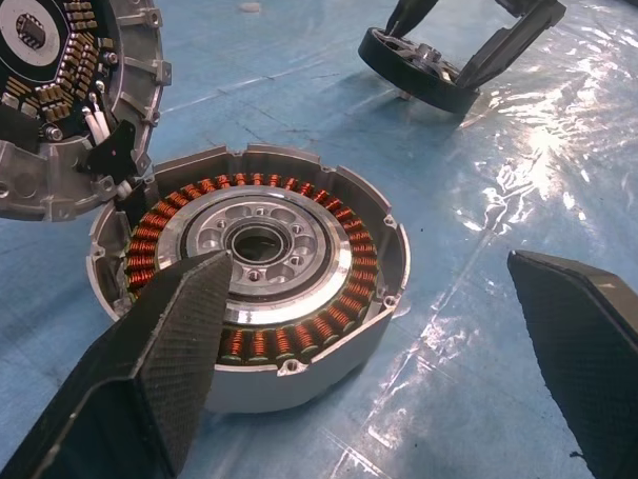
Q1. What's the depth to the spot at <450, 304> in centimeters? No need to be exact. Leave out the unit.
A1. 16

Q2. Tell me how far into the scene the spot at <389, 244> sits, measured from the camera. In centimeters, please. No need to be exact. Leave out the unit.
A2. 13

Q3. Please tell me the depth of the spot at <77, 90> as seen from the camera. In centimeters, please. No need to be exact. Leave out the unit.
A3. 11

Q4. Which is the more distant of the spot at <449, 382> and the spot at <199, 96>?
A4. spot at <199, 96>

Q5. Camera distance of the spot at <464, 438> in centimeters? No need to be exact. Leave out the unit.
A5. 13

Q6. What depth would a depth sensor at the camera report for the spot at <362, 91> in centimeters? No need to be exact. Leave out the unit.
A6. 27

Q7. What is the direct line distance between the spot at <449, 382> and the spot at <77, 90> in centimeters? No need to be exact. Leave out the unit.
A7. 14

